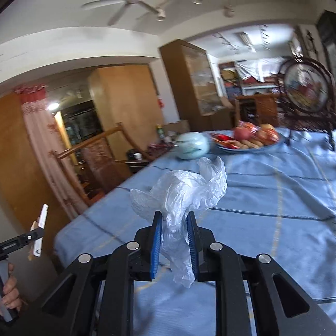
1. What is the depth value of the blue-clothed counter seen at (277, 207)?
25 cm.
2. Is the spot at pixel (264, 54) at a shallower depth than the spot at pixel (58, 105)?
no
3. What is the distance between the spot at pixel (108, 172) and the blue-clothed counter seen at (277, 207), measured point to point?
Around 95 cm, point to point.
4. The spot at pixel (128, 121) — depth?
I'd estimate 213 cm.
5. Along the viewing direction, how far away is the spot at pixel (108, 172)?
The depth is 99 cm.
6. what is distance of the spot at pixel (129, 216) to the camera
35 cm.
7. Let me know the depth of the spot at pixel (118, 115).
Looks like 200 cm.
